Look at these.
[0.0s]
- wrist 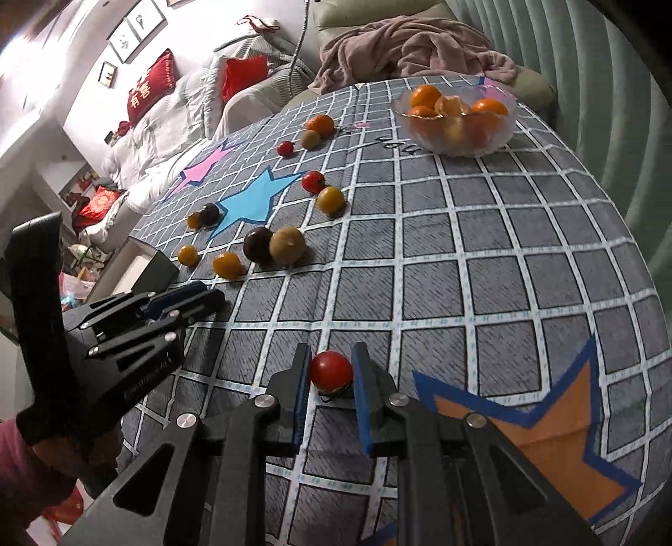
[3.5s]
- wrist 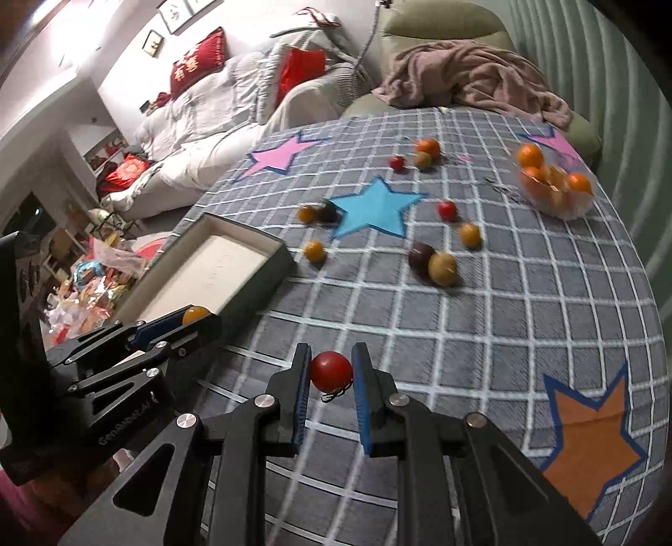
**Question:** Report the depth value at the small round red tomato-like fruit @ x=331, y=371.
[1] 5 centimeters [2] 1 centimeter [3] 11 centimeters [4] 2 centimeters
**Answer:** 3

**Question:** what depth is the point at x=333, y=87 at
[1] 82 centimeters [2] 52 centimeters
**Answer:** 1

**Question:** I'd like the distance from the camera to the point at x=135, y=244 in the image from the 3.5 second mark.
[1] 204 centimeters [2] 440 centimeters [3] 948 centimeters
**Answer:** 1

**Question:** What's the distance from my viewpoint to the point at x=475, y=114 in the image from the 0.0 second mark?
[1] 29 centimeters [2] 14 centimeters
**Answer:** 2

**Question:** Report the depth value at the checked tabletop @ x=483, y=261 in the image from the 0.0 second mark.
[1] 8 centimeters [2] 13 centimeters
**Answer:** 2

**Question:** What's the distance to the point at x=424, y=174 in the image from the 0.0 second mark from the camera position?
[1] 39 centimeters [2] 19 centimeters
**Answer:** 2

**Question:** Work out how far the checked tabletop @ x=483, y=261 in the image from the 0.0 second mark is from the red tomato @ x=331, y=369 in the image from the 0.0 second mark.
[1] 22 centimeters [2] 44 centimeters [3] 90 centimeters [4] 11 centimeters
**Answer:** 4

